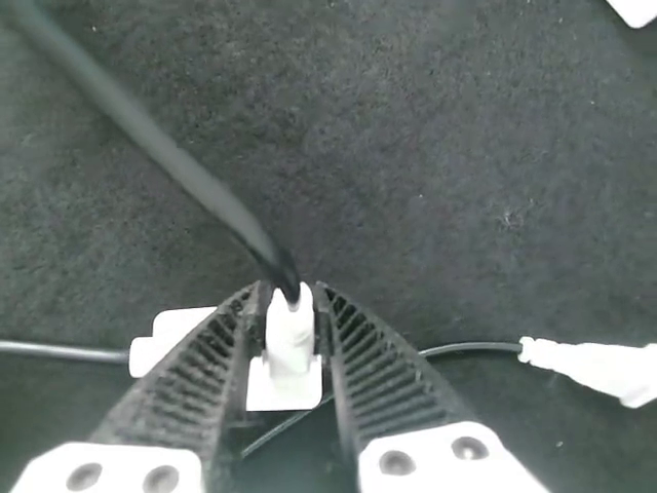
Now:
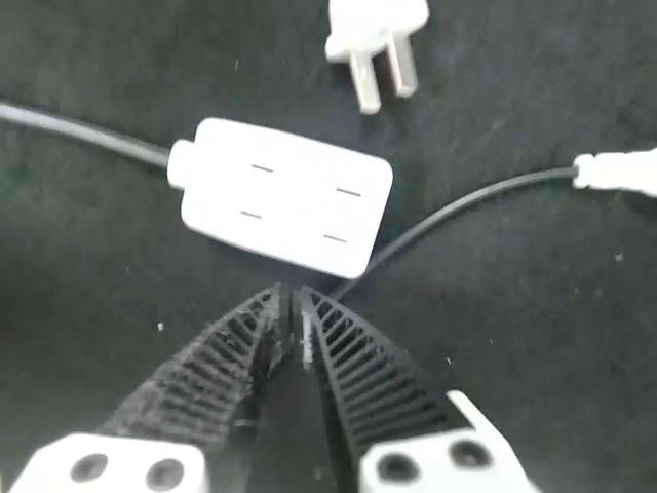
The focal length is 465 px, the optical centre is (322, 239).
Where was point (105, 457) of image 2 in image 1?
on the gripper
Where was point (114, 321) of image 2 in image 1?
hidden
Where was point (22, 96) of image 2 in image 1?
[80, 240]
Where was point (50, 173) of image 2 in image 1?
[83, 307]
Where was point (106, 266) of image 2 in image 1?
[105, 400]
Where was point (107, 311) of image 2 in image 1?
hidden
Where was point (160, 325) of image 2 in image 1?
hidden
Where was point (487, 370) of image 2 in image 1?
out of view
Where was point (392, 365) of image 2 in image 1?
on the gripper
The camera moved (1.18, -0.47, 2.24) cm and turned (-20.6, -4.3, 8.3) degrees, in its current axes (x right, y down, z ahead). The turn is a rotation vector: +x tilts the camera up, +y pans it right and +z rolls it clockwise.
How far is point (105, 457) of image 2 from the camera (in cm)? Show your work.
Match in image 1: it moves with the camera, so can't triangulate
Depth by eye: about 7.5 cm
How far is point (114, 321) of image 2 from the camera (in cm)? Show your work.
Match in image 1: hidden, so can't triangulate
Depth by eye: about 14.3 cm
